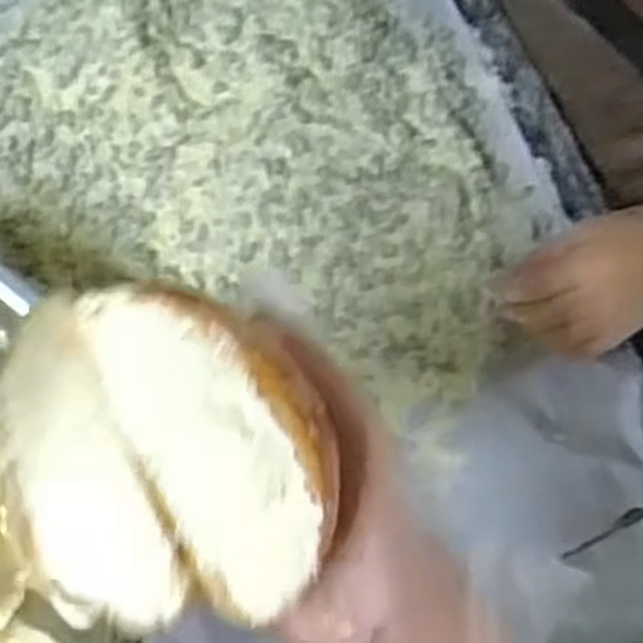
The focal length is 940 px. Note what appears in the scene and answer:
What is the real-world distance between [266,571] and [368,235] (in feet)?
1.217

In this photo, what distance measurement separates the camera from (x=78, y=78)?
2.139ft

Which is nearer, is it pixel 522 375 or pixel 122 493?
pixel 122 493

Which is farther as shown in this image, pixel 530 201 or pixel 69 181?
pixel 530 201

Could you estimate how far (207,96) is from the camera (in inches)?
26.01

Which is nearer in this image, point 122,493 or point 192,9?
point 122,493

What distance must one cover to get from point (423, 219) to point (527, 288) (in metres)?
0.081

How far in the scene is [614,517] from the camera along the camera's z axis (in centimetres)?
64.9

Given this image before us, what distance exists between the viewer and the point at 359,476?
1.073 ft

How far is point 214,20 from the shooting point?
673mm

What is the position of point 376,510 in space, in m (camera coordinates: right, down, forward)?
(0.019, 0.066, 0.332)

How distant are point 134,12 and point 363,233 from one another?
21.3 centimetres

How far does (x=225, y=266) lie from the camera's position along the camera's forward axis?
0.630m

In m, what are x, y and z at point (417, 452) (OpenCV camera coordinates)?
(0.064, 0.091, 0.659)

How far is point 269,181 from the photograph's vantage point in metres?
0.638

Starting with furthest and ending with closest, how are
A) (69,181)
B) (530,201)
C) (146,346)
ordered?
(530,201) → (69,181) → (146,346)

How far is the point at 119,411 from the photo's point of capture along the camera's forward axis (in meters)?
0.318

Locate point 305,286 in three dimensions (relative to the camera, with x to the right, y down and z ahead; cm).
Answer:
(-1.2, -2.2, 64.1)

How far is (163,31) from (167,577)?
450mm

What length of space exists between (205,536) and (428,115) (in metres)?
0.437

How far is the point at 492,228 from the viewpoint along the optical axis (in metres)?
0.706

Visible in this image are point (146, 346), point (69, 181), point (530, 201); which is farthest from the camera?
point (530, 201)

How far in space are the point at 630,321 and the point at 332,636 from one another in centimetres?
40.6
